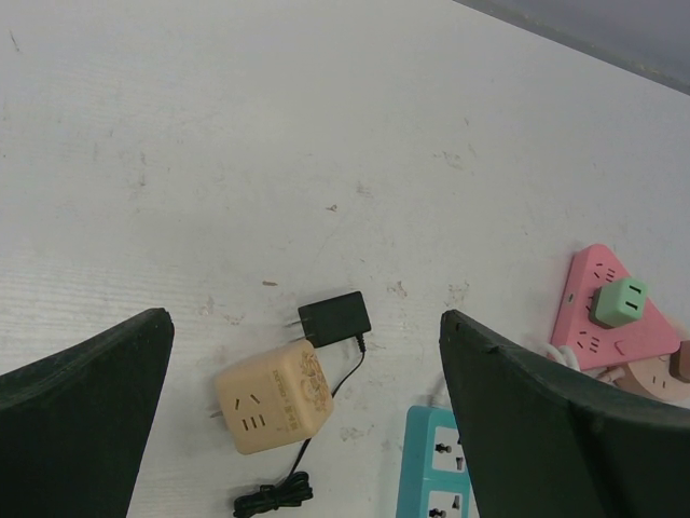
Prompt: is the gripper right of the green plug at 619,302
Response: No

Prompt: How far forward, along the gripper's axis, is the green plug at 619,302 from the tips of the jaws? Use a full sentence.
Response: In the pointing direction, the distance still to close between the jaws and the green plug at 619,302 is 0.173 m.

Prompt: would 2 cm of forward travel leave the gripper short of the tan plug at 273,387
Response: Yes

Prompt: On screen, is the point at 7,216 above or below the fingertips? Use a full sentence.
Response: The point at 7,216 appears above the fingertips in the 2D image.

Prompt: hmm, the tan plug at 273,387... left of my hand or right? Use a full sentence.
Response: The side of the gripper that the tan plug at 273,387 is on is the left.

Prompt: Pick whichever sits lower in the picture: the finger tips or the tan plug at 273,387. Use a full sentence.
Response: The tan plug at 273,387 is lower in the picture.

